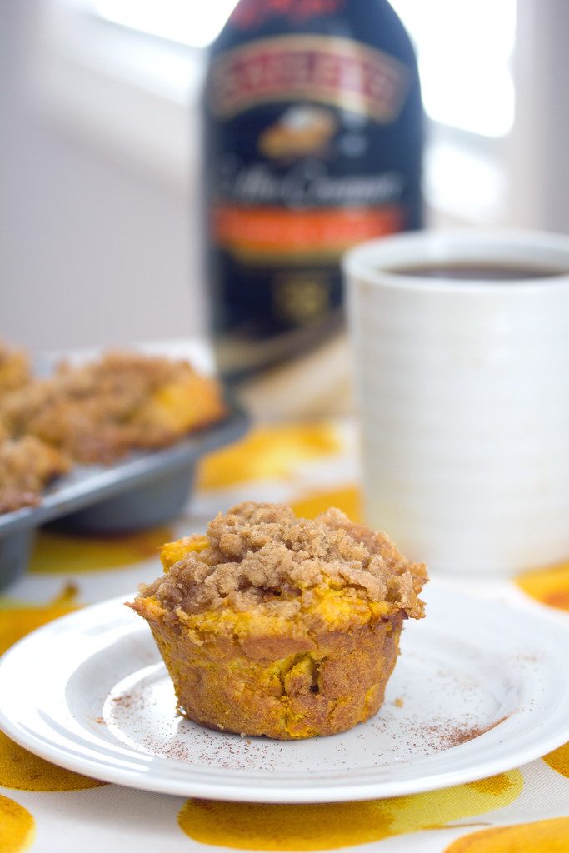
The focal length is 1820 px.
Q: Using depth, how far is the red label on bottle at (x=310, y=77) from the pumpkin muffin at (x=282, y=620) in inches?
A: 11.6 inches.
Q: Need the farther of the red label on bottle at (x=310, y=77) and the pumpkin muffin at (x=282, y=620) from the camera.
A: The red label on bottle.
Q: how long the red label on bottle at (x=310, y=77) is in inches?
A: 2.9 inches.
